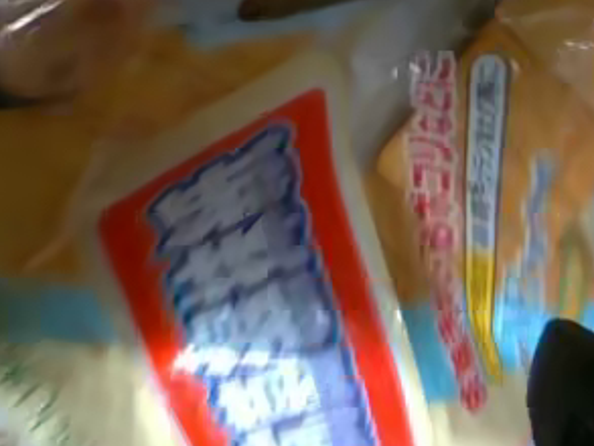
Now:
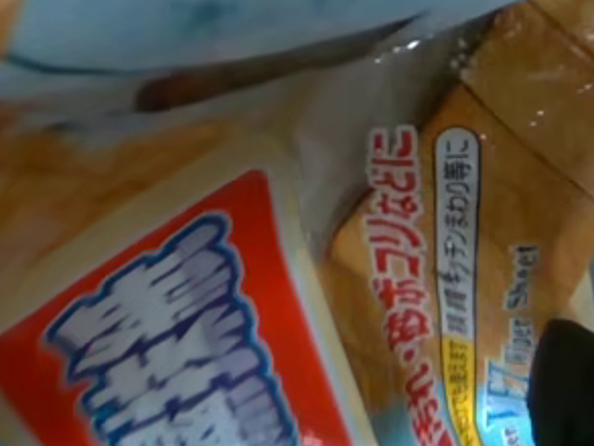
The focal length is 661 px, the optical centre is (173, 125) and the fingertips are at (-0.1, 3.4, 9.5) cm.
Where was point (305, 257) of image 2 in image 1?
[353, 169]
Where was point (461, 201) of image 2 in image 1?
[490, 119]
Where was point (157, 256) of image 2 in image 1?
[234, 155]
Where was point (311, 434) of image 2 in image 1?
[351, 327]
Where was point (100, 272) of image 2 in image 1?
[192, 162]
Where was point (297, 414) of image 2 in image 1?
[340, 308]
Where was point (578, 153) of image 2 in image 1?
[591, 78]
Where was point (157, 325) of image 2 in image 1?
[229, 217]
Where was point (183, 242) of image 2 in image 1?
[256, 145]
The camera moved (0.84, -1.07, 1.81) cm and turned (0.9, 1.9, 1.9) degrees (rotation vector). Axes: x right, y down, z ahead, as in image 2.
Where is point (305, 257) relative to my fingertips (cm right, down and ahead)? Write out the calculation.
Same point in image 1: (353, 169)
Lens distortion: small
With the camera's turn undone = (353, 169) rotated by (-0.9, -1.9, -1.9) degrees = (331, 173)
Disparity in y = 173 - 257 = -84 px
Pixels from centre = 173 - 125 = 48 px
Depth = (focal length * move down - pixels from centre * move ahead) / disparity = (661 * (-1.07) - 48 * 1.81) / (-84) = (-707.27 - 86.88) / (-84) = -794.15 / (-84) = 9.5 cm
Right of the camera = (x - centre x) * depth / focal length = (305 - 173) * 9.5 / 661 = 1.9 cm
Down from the camera = (y - centre y) * depth / focal length = (257 - 125) * 9.5 / 661 = 1.9 cm
Offset = (right, down, depth) - fingertips = (1.9, 1.9, 9.5) - (-0.1, 3.4, 9.5) = (2.0, -1.5, 0.0) cm
Between the fingers? maybe
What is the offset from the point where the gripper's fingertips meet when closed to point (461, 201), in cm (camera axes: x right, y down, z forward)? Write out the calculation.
Same point in image 1: (490, 119)
Lens distortion: small
With the camera's turn undone = (490, 119) rotated by (-0.9, -1.9, -1.9) degrees = (463, 119)
Disparity in y = 119 - 201 = -82 px
Pixels from centre = 119 - 125 = -6 px
Depth = (focal length * move down - pixels from centre * move ahead) / disparity = (661 * (-1.07) - (-6) * 1.81) / (-82) = (-707.27 - (-10.86)) / (-82) = -696.41 / (-82) = 8.5 cm
Right of the camera = (x - centre x) * depth / focal length = (461 - 173) * 8.5 / 661 = 3.7 cm
Down from the camera = (y - centre y) * depth / focal length = (201 - 125) * 8.5 / 661 = 1.0 cm
Offset = (right, down, depth) - fingertips = (3.7, 1.0, 8.5) - (-0.1, 3.4, 9.5) = (3.8, -2.4, -1.0) cm
Between the fingers? no
